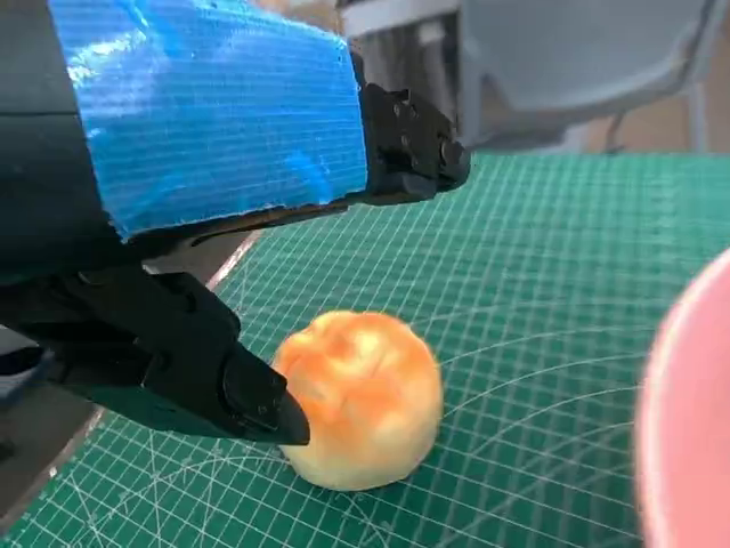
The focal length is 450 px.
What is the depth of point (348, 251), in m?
0.301
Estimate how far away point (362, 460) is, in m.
0.162
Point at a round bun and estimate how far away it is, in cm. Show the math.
Pixel: (356, 397)
Opposite edges: (350, 311), (369, 488)
Size in the image = sqrt((369 - 350)**2 + (488 - 311)**2) = 178 px
True size ~ 7.0 cm
Depth = focal length * true size / size in the image = 450 * 7.0 / 178 = 17.7 cm
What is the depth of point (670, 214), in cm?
25.5
